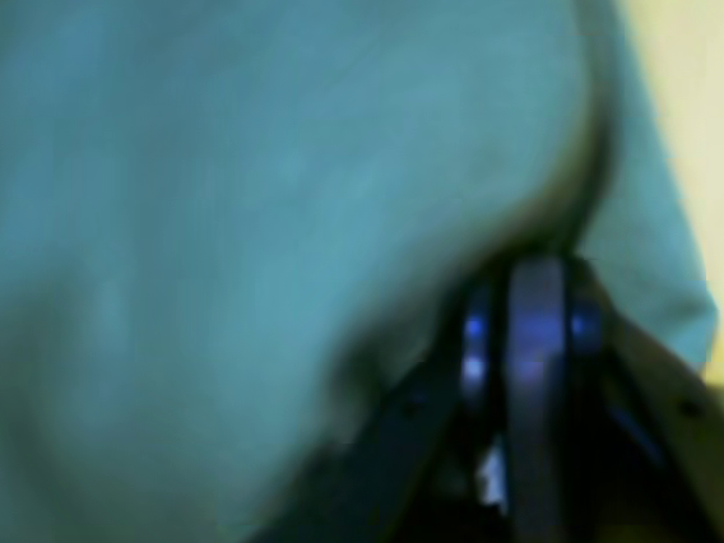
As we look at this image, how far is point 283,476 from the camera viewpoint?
0.412 feet

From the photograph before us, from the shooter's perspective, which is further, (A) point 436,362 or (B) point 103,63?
(B) point 103,63

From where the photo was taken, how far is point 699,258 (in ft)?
0.374

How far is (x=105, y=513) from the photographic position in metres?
0.138

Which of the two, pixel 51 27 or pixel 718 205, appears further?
pixel 51 27

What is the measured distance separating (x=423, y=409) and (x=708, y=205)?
6.6 centimetres

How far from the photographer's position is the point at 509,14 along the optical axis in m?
0.126

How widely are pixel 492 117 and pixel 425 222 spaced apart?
2.3 cm

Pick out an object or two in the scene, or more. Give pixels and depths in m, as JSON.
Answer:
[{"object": "T-shirt", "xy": [111, 256], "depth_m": 0.145}]

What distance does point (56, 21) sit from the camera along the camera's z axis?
158 mm

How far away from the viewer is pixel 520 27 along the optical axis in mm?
125

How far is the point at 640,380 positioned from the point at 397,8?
0.281 ft

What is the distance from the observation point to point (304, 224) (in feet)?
0.424

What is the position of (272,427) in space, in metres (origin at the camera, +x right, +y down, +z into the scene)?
(-0.015, 0.027, 0.127)

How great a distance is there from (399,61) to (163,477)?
3.36 inches

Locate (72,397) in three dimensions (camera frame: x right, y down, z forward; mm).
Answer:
(-50, 23, 141)

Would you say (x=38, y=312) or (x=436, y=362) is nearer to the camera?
(x=436, y=362)

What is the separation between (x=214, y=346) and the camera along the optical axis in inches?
5.16
